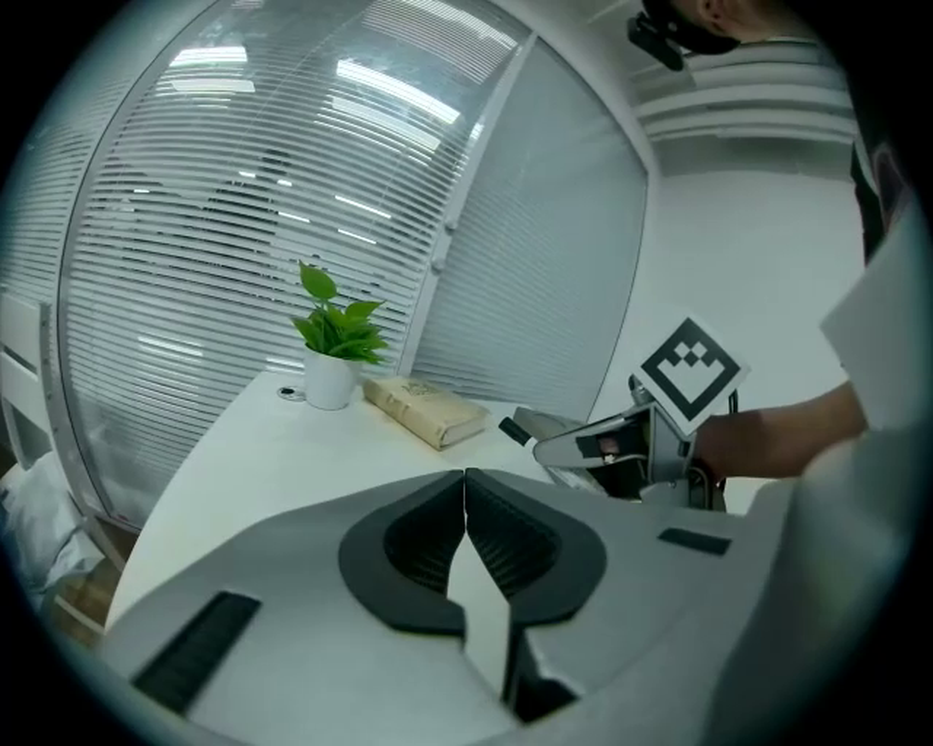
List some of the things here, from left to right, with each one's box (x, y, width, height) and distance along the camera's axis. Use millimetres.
potted green plant: [292, 264, 96, 145]; 336 mm
beige book: [363, 377, 125, 73]; 350 mm
white window blind: [413, 42, 234, 378]; 698 mm

